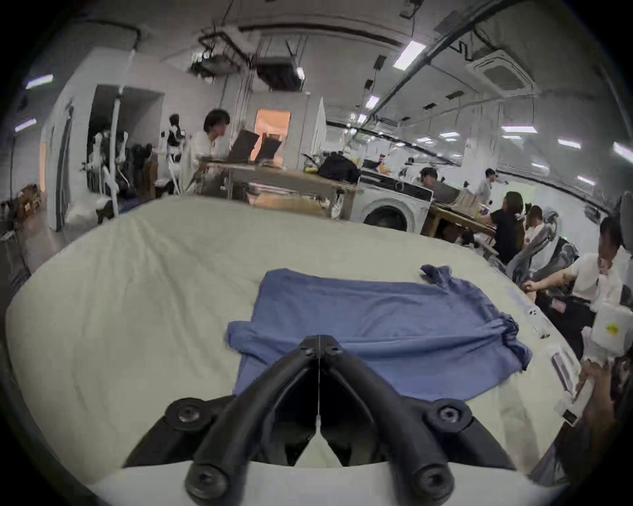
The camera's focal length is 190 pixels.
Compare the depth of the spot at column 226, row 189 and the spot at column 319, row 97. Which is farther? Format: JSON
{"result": "spot at column 319, row 97"}

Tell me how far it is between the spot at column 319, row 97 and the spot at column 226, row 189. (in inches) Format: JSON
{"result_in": 216.6}

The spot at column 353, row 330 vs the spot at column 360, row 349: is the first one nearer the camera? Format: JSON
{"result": false}

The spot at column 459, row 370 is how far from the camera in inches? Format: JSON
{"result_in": 9.0}

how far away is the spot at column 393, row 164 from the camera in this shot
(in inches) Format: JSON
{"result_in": 51.4}

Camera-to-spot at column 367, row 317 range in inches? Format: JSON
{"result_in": 13.1}

